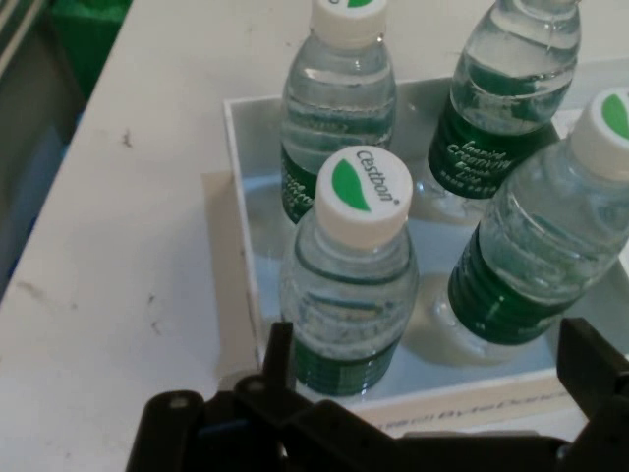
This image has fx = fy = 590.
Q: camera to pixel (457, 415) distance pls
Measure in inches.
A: 12.2 inches
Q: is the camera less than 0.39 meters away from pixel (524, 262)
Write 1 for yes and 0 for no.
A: 1
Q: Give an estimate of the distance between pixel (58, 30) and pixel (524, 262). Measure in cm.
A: 64.0 centimeters
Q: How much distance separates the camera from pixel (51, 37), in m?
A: 0.805 meters
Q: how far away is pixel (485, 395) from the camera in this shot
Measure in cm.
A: 28.3 centimeters
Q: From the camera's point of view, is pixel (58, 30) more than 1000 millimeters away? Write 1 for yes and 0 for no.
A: 0
